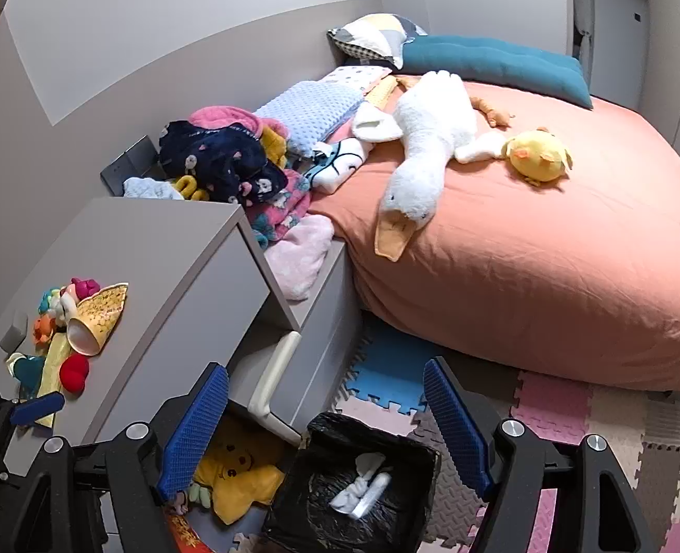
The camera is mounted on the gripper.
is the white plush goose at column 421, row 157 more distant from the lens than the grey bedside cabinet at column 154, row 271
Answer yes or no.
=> Yes.
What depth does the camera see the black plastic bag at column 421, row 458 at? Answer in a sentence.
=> It's roughly 66.5 centimeters from the lens.
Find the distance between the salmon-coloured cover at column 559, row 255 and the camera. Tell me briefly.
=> Roughly 62.7 centimeters.
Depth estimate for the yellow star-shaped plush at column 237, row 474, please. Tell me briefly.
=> About 74.5 centimeters from the camera.
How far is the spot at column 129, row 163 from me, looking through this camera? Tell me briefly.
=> 64.5 centimeters from the camera.
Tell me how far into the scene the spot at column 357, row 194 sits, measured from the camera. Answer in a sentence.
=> I'd estimate 82.2 centimeters.
